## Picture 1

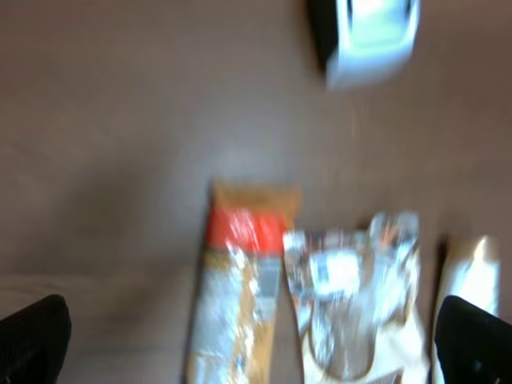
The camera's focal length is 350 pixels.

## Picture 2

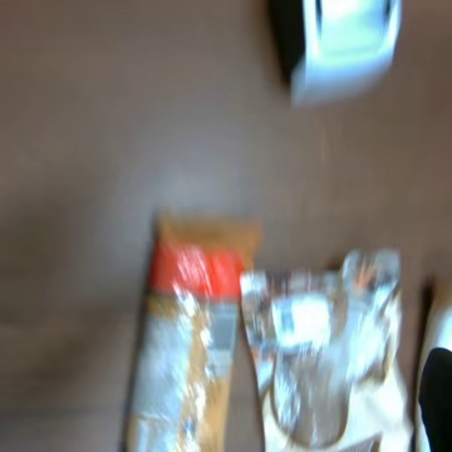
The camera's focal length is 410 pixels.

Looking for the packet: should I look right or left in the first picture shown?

Right

